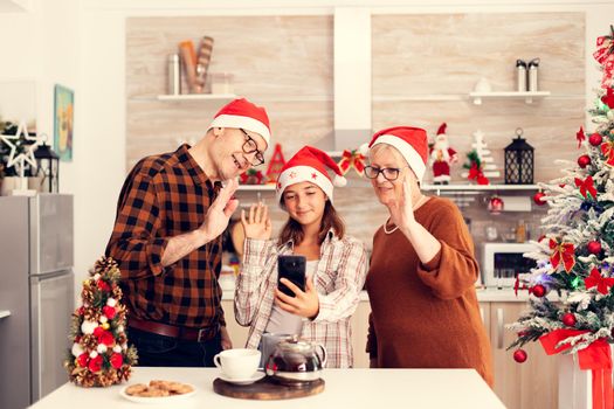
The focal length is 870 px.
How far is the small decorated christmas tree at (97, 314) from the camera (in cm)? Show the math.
Opposite edges: (97, 261), (122, 382)
Physical size ≈ 33.9 cm
Size in pixels = sqrt((122 - 97)^2 + (382 - 261)^2) = 124 px
Depth = focal length * physical size / size in pixels = 870 * 33.9 / 124 = 237.8 cm
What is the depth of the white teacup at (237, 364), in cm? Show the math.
Opposite edges: (213, 359), (260, 359)
Physical size ≈ 12.5 cm
Size in pixels = 260 - 213 = 47 px
Depth = focal length * physical size / size in pixels = 870 * 12.5 / 47 = 231.4 cm
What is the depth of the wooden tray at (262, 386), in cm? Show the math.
Opposite edges: (212, 388), (324, 388)
Physical size ≈ 29.1 cm
Size in pixels = 324 - 212 = 112 px
Depth = focal length * physical size / size in pixels = 870 * 29.1 / 112 = 226.0 cm
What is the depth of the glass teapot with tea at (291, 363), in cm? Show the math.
Opposite edges: (266, 362), (325, 362)
Physical size ≈ 15.6 cm
Size in pixels = 325 - 266 = 59 px
Depth = focal length * physical size / size in pixels = 870 * 15.6 / 59 = 230.0 cm
